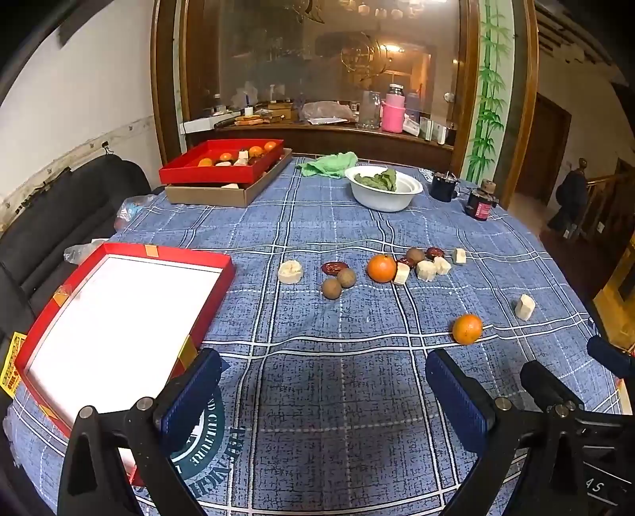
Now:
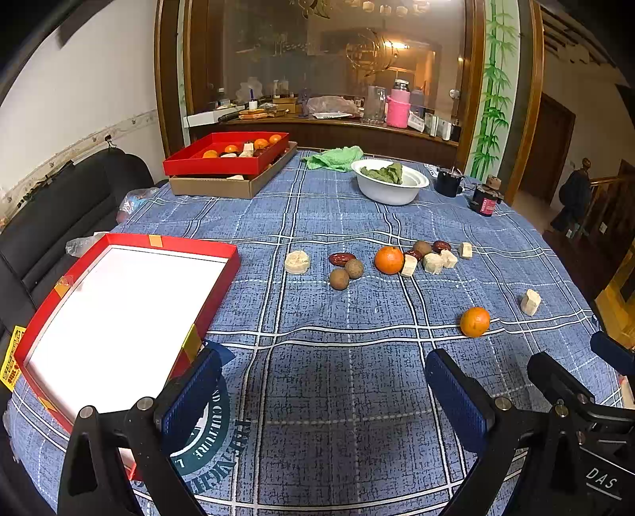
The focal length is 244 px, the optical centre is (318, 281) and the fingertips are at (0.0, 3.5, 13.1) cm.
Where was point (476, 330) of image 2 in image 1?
[468, 337]
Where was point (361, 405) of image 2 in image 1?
[353, 413]
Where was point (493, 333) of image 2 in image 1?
[486, 340]
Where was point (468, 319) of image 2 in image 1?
[461, 326]
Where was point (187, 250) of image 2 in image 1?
[183, 260]
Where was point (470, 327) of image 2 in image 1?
[462, 334]
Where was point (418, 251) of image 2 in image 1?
[411, 259]
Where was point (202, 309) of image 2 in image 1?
[197, 319]
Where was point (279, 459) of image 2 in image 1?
[273, 466]
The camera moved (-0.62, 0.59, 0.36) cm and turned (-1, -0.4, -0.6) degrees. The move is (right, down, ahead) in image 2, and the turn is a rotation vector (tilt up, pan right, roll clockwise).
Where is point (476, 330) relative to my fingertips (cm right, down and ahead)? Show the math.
Same point in image 1: (468, 337)
Lens distortion: too large to triangulate
Depth ≈ 20.5 cm
Right of the camera ≈ 15.8 cm
Down from the camera ≈ 5.0 cm
From the fingertips = (right, down, depth) - fingertips = (15.8, 5.0, 20.5) - (0.0, 3.5, 13.1) = (15.8, 1.5, 7.4) cm
Would the fingertips close on that exact spot? no
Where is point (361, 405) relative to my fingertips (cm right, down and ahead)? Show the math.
Same point in image 1: (353, 413)
Lens distortion: too large to triangulate
Depth ≈ 17.3 cm
Right of the camera ≈ 3.4 cm
Down from the camera ≈ 9.8 cm
From the fingertips = (right, down, depth) - fingertips = (3.4, 9.8, 17.3) - (0.0, 3.5, 13.1) = (3.4, 6.3, 4.2) cm
Would the fingertips close on that exact spot? no
